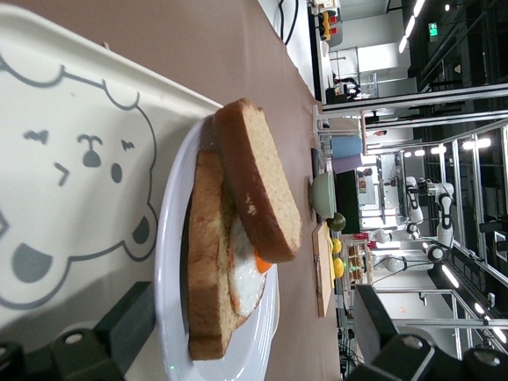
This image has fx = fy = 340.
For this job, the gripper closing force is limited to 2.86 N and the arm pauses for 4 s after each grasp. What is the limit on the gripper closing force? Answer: 2.86 N
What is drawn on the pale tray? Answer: It has a grey line drawing of a cartoon animal with a winking face.
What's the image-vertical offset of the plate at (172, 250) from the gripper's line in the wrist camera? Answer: Up: 1.0 inches
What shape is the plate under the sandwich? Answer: The plate looks round, with a curved rim.
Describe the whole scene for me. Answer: The image is turned on its side and shows a brown tabletop with a sandwich of toasted bread and egg on a white plate, next to a pale tray with a cartoon drawing. Dark gripper fingers show at the edge of the view. Behind the table are a green bowl, a board, some yellow fruit-like items, and a workspace with metal frames and white robot arms.
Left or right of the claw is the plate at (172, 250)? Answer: Left
